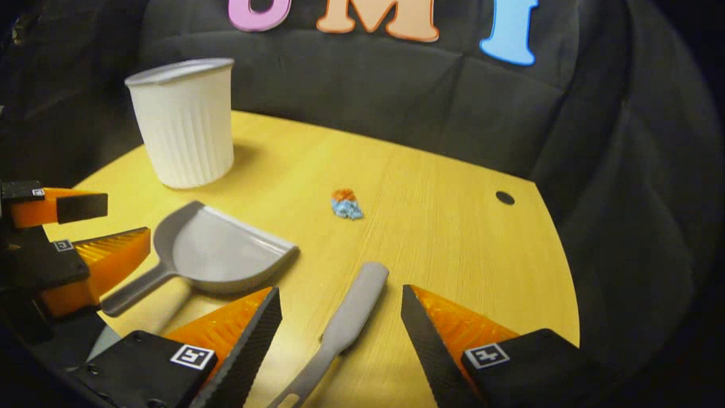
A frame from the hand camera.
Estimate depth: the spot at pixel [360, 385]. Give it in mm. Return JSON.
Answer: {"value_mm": 198}
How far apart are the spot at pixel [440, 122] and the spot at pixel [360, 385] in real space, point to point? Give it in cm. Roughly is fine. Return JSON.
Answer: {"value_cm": 68}
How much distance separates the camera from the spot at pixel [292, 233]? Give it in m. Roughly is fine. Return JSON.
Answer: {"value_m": 0.36}
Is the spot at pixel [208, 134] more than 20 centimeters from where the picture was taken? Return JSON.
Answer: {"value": true}
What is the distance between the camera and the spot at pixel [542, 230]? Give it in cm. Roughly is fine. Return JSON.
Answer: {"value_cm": 42}
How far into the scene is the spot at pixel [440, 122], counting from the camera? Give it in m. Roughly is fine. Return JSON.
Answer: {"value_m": 0.66}
